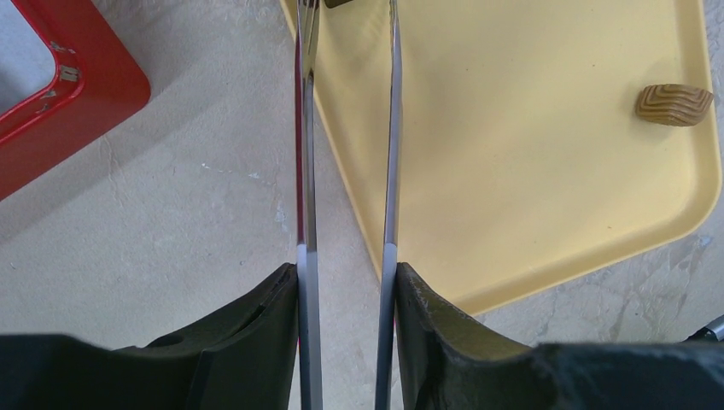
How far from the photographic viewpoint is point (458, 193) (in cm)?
22.2

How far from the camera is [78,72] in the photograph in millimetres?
139

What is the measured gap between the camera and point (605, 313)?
0.826 feet

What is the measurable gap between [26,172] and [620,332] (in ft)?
1.220

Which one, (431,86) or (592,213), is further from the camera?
(592,213)

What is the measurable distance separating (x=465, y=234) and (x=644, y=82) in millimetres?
141

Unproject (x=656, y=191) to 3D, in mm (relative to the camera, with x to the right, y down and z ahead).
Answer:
(186, -11, 234)

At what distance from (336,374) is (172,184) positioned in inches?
6.11

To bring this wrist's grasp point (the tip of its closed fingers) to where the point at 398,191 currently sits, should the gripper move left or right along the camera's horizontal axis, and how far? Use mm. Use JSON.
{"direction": "right", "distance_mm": 26}

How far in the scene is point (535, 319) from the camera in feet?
0.809

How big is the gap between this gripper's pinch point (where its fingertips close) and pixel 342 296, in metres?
0.086

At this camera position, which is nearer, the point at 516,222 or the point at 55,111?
the point at 55,111

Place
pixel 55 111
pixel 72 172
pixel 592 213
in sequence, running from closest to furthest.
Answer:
1. pixel 55 111
2. pixel 72 172
3. pixel 592 213

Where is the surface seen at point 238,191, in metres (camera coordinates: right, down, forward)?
(-0.074, -0.010, 0.210)

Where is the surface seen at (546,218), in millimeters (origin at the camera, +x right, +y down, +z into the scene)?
(113, 6, 231)

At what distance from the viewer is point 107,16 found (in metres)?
0.185

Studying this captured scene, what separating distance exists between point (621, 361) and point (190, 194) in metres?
0.215

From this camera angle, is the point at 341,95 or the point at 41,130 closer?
the point at 41,130

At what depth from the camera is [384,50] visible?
0.201 meters

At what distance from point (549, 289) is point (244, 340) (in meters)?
0.225

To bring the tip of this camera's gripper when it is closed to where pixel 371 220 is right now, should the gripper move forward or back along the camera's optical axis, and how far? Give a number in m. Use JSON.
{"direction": "forward", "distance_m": 0.071}

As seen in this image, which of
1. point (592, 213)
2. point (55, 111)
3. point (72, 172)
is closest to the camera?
point (55, 111)

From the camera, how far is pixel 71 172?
19.8 centimetres

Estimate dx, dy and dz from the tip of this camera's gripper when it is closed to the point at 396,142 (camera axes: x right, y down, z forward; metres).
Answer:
(0.024, -0.063, 0.061)

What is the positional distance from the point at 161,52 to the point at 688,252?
0.352 metres

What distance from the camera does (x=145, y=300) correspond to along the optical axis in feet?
0.709

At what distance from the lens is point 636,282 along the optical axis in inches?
9.82
